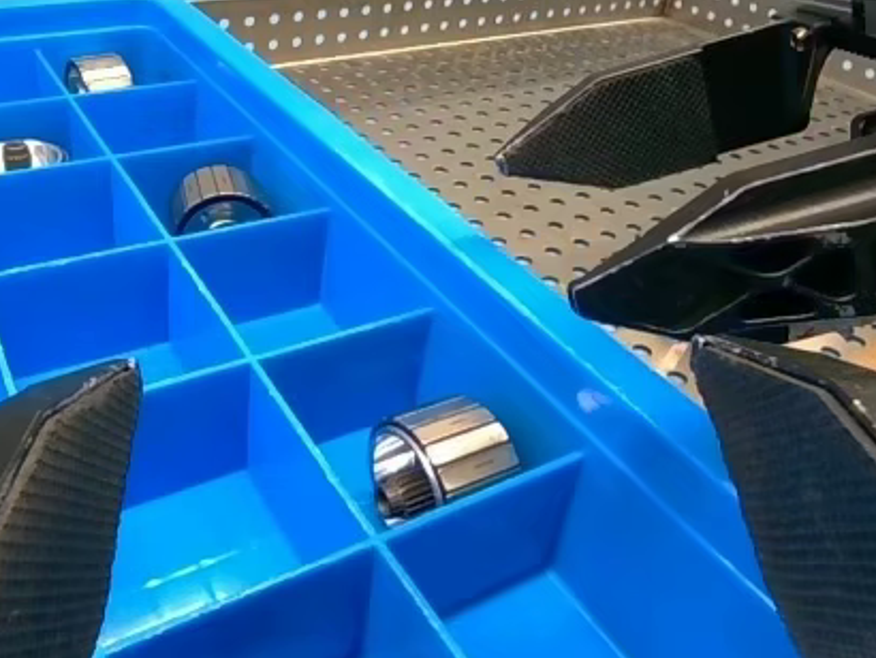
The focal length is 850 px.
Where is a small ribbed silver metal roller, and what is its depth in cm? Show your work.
Location: (219, 193)
Endpoints: (170, 206), (256, 187)
Apparent span = sqrt((256 - 170)**2 + (206 - 187)**2) = 88 px
True span ~ 2.9 cm
Depth = focal length * true span / apparent span = 850 * 2.9 / 88 = 28.0 cm
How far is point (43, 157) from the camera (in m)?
0.292
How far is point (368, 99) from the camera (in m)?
0.465
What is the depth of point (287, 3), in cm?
50.2
